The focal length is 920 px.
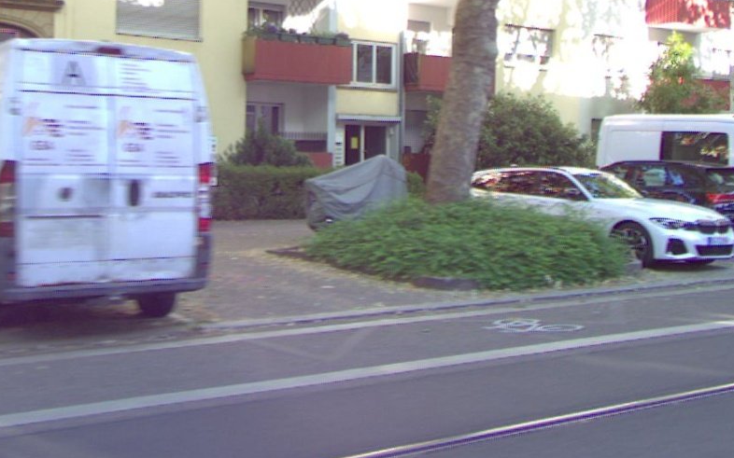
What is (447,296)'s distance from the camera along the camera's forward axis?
35.2 feet

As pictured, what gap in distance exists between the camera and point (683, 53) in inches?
1217

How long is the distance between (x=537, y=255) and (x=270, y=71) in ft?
42.6

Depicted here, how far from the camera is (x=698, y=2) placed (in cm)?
3452

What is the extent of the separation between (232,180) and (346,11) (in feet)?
27.5

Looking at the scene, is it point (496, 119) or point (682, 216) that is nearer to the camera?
point (682, 216)

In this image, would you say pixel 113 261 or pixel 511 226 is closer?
pixel 113 261

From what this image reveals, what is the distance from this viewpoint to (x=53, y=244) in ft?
24.1

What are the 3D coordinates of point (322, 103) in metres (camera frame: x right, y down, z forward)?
(-1.28, -3.38, 25.76)

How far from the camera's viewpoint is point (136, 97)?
7760mm

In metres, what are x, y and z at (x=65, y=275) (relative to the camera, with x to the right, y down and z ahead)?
(-2.53, 0.39, 7.50)

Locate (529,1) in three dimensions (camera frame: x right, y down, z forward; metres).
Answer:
(5.18, -7.14, 30.77)

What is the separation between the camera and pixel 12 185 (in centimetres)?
709

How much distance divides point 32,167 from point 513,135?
19.0 m

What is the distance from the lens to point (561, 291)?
38.8 feet

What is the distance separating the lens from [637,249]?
14387mm

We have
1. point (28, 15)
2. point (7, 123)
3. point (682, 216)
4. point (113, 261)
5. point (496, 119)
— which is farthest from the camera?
point (496, 119)

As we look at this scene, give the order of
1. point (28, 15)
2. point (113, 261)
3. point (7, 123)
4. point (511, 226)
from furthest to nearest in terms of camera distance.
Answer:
point (28, 15) → point (511, 226) → point (113, 261) → point (7, 123)

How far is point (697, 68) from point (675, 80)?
21.5ft

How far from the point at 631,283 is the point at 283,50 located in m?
13.3

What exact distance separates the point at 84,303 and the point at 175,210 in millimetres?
1663

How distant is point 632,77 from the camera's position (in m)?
34.5

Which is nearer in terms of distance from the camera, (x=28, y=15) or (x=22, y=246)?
(x=22, y=246)
